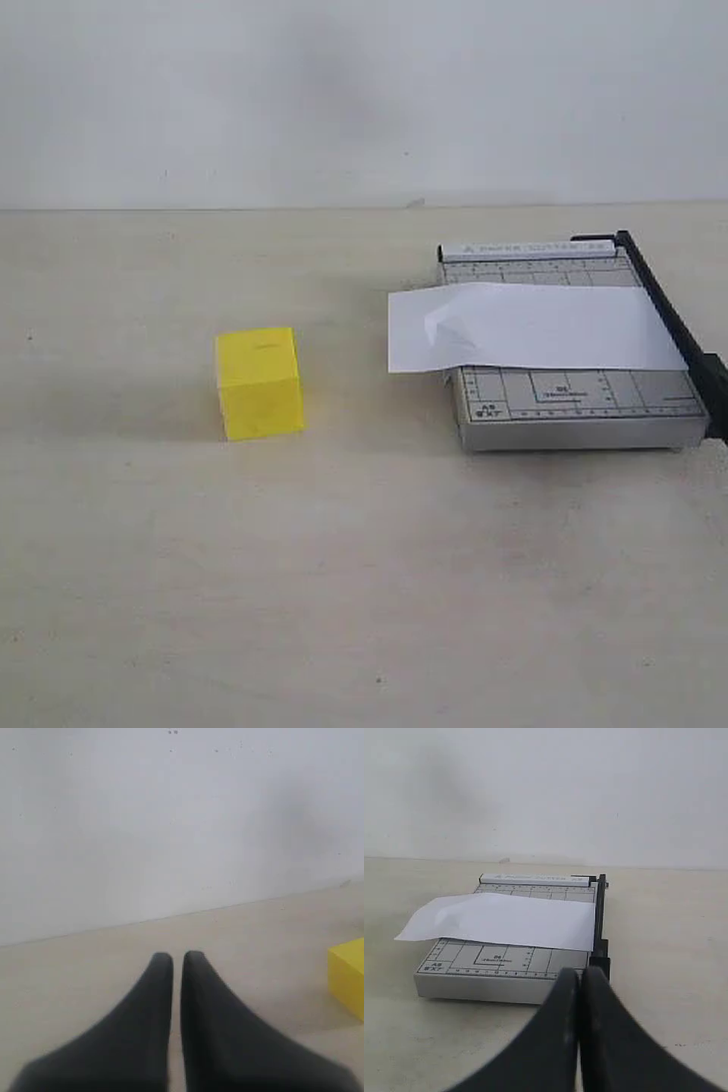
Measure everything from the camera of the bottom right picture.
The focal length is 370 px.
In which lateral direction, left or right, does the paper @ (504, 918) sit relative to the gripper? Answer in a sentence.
Measured against the claw, the paper @ (504, 918) lies left.
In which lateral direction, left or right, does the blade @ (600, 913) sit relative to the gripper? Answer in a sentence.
Measured against the claw, the blade @ (600, 913) lies right.
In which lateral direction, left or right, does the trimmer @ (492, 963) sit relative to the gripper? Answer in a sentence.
Measured against the claw, the trimmer @ (492, 963) lies left.
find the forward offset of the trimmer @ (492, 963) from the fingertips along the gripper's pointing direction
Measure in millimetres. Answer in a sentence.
Looking down the gripper's axis, the fingertips are behind the trimmer @ (492, 963) by 237 millimetres.
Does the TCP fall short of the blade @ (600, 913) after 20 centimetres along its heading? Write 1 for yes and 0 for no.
1
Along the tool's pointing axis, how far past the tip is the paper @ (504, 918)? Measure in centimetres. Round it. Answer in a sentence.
Along where the gripper points, the separation between its tips and the paper @ (504, 918) is 32 centimetres.
